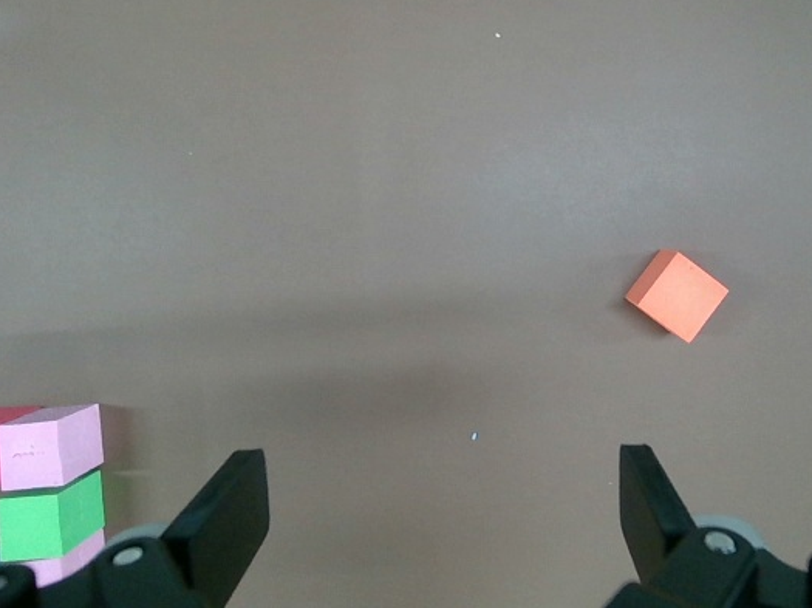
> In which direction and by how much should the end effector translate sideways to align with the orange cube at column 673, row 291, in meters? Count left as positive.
-0.187
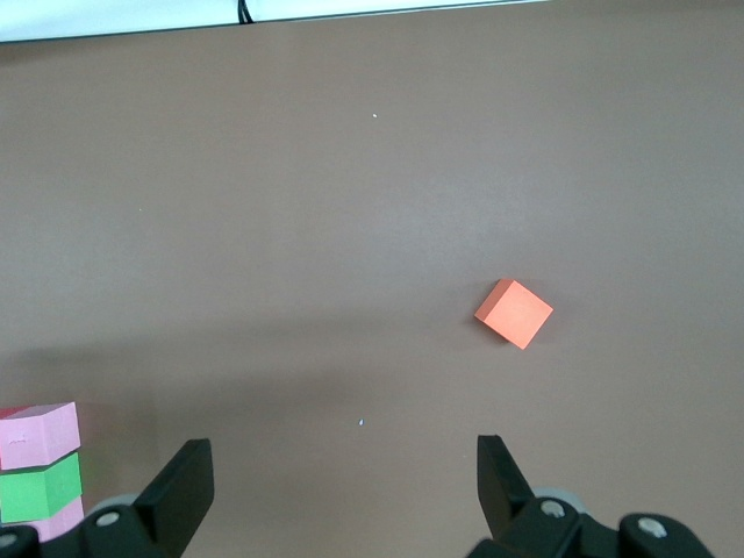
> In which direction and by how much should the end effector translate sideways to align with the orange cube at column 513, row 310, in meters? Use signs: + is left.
-0.179
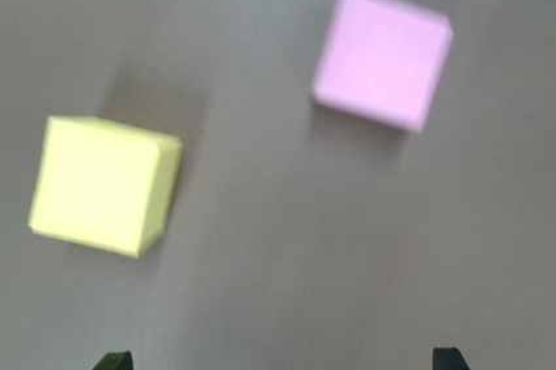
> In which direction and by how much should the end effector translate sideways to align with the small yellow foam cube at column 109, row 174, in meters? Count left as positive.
0.100
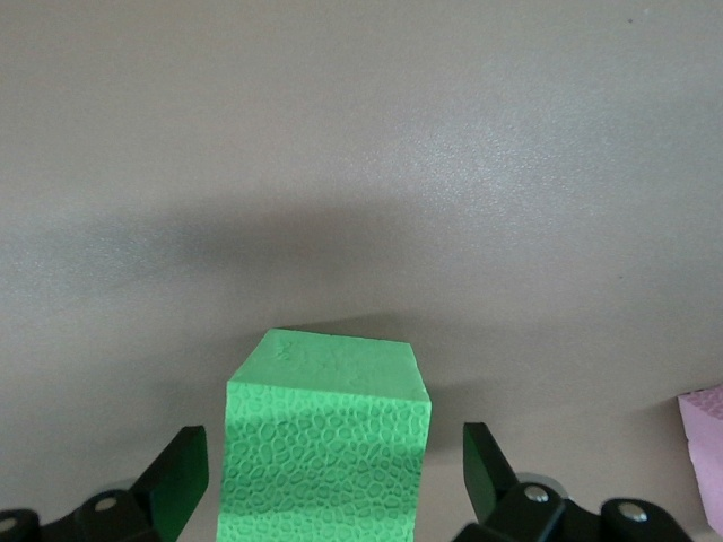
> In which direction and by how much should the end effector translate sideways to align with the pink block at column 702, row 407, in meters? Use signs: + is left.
-0.146
